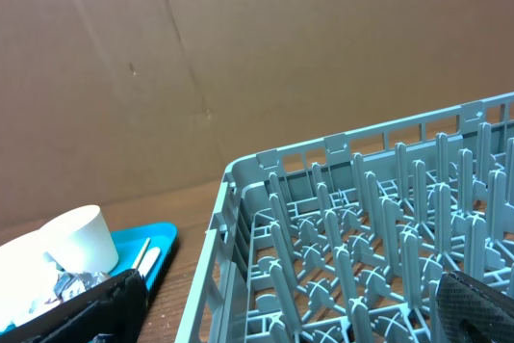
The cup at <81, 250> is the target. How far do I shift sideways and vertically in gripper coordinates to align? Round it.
11 in left; 7 in down

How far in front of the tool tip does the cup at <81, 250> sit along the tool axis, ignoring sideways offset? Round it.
about 10 in

